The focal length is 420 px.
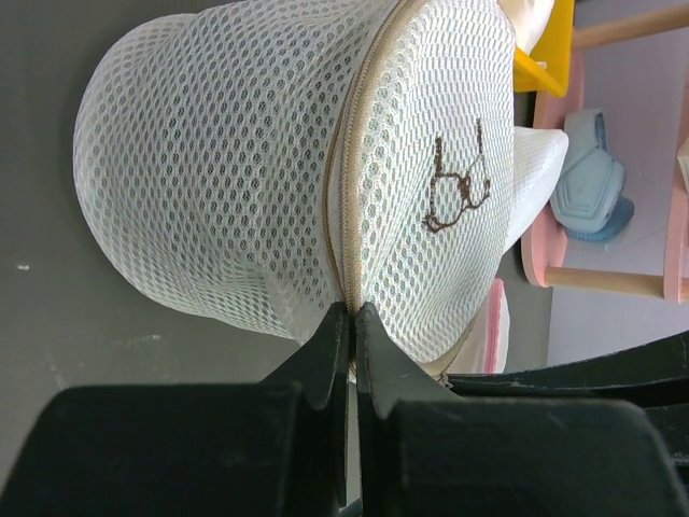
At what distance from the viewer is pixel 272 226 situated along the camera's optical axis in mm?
146

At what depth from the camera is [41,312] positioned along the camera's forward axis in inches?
7.35

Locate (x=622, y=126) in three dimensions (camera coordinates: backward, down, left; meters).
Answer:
(-0.724, -0.231, -0.475)

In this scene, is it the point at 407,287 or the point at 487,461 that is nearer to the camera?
the point at 487,461

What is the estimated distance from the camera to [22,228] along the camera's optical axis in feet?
0.587

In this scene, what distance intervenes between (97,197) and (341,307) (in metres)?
0.122

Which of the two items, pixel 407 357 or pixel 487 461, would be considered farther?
pixel 407 357

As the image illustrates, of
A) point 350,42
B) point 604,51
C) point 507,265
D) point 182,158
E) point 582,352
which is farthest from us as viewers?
point 582,352

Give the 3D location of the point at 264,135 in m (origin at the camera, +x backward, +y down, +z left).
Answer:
(-0.143, -0.042, 0.029)

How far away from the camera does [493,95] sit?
182 mm

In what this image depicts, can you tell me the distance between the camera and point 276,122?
14.2cm

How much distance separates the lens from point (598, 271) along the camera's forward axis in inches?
23.45

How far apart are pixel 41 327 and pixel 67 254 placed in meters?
0.034

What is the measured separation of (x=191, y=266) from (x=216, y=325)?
90mm

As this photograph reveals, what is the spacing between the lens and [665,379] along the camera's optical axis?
0.159 metres

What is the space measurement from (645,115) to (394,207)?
0.775 metres

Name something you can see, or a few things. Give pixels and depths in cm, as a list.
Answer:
- laundry bag (269, 163): 14.4 cm

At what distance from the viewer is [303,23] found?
147mm
